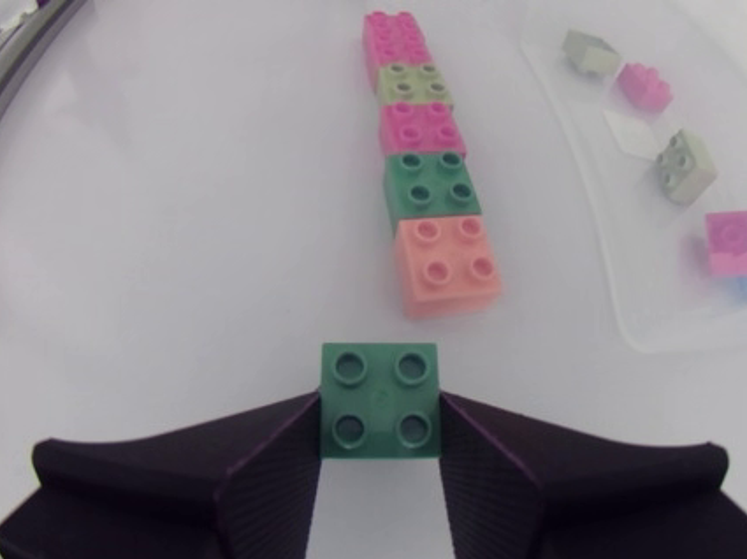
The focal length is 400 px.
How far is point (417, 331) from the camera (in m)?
0.146
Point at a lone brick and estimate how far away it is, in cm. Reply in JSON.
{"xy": [380, 399], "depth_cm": 9.8}
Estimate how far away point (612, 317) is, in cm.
15.7
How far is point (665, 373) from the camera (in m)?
0.148
